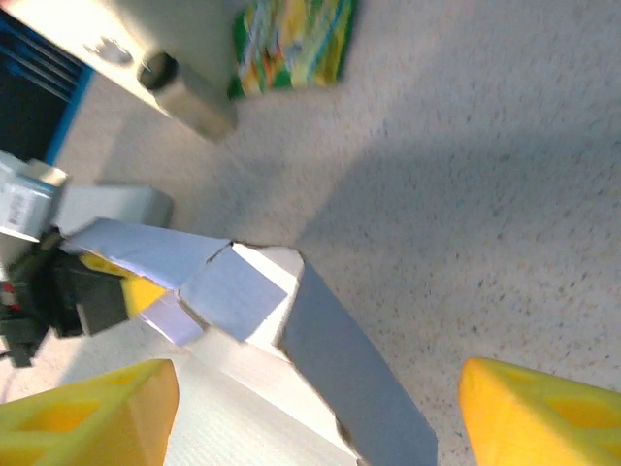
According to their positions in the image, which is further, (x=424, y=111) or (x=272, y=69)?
(x=272, y=69)

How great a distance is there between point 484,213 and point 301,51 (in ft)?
0.785

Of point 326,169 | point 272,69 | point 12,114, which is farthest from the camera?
point 12,114

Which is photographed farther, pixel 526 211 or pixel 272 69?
pixel 272 69

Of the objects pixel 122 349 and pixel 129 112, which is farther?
pixel 129 112

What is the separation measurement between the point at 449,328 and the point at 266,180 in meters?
0.230

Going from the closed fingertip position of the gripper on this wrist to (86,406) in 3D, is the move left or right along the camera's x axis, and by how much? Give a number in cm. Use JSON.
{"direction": "left", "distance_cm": 4.4}

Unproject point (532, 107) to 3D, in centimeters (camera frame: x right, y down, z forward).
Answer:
(16.6, -9.8, 28.4)

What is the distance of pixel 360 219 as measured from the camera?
32.9cm

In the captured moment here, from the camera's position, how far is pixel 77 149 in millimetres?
632

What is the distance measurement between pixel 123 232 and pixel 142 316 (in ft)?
0.396

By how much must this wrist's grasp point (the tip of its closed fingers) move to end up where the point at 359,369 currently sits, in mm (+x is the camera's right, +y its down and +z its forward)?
(14, 9, 32)

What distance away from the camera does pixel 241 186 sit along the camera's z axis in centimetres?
41.2

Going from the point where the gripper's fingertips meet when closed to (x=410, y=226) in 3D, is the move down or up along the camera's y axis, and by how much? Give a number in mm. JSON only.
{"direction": "up", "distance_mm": 43}

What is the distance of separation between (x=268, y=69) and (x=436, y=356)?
1.075ft

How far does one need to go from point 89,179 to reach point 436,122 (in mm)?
519

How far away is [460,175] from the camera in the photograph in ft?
0.971

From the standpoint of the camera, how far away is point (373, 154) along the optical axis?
1.119 feet

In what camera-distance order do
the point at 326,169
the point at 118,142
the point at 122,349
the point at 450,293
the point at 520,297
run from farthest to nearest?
the point at 118,142 > the point at 122,349 > the point at 326,169 > the point at 450,293 > the point at 520,297

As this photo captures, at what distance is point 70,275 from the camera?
26.5cm

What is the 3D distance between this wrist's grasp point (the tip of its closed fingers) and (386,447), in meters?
0.063

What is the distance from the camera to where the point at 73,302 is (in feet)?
0.903

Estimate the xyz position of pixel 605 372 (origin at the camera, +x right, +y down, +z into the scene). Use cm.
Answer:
(17.1, 7.9, 21.8)

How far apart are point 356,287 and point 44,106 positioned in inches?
28.13

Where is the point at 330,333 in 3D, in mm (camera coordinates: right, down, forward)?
(6, 29, 115)

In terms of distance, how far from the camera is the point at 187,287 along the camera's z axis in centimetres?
12.5

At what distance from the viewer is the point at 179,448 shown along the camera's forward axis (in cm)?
28.2
